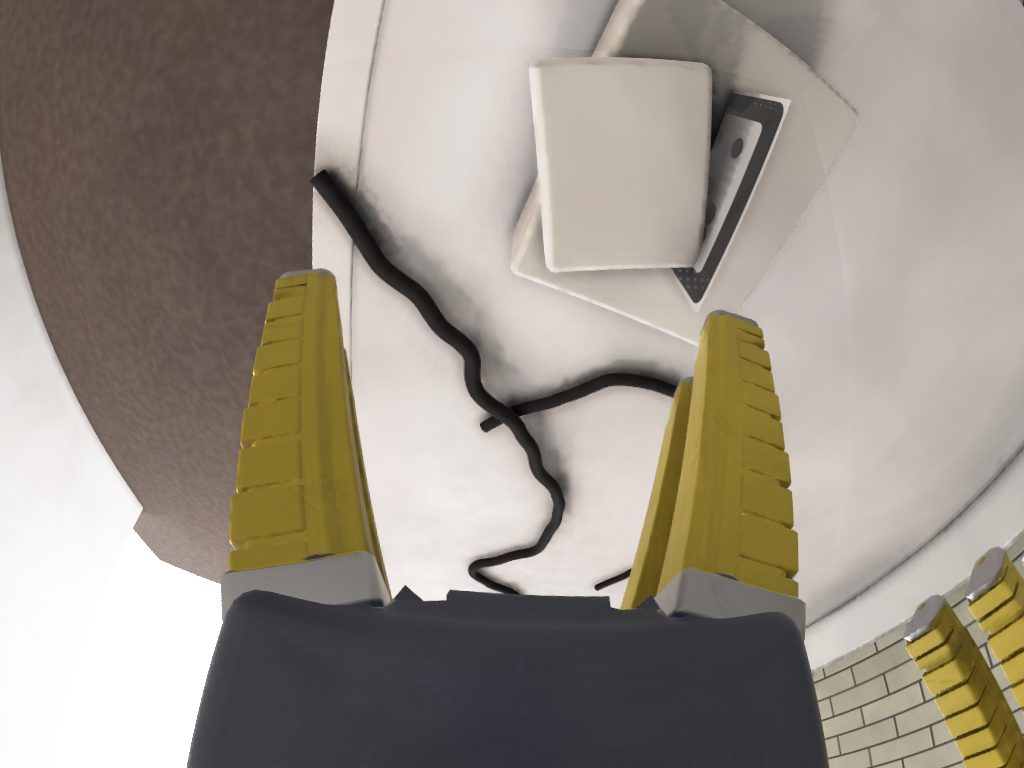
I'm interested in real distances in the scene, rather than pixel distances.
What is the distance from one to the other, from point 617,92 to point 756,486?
0.138 meters

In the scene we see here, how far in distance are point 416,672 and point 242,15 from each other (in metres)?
1.215

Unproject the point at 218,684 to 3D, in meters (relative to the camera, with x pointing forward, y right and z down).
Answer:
(0.036, -0.037, 0.038)

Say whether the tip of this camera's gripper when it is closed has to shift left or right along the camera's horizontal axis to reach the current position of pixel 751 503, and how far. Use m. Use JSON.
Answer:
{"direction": "right", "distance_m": 0.043}

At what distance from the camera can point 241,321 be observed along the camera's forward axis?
115.8 centimetres

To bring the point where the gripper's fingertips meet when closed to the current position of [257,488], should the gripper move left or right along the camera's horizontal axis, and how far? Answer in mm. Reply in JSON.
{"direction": "left", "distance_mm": 47}

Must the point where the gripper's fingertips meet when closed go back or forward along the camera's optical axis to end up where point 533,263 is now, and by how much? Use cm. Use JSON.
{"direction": "forward", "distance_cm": 6.1}

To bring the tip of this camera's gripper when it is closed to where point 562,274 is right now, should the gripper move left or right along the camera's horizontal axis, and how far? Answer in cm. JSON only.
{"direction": "right", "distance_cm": 2.3}

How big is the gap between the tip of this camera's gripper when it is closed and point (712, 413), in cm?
7.3

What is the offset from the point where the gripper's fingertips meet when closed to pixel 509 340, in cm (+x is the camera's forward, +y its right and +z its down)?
(15.8, -0.5, -1.5)

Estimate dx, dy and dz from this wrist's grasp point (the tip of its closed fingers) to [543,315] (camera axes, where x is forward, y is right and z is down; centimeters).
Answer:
(14.4, 1.9, -3.1)

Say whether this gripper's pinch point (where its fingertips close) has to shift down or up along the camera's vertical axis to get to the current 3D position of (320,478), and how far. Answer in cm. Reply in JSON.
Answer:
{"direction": "down", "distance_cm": 3.2}

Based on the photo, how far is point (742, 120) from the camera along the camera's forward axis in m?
0.138

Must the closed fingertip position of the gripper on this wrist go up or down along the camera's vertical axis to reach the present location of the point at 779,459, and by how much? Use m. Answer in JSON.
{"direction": "down", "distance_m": 0.033}

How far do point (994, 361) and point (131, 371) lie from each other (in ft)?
7.949

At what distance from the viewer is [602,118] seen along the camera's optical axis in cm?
13.5

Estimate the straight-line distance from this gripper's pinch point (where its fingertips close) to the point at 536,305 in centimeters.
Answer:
14.5

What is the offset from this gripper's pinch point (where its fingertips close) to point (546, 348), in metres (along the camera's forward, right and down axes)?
(0.162, 0.022, -0.010)

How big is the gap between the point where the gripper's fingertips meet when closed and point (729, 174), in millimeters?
113

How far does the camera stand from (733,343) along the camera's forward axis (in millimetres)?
117
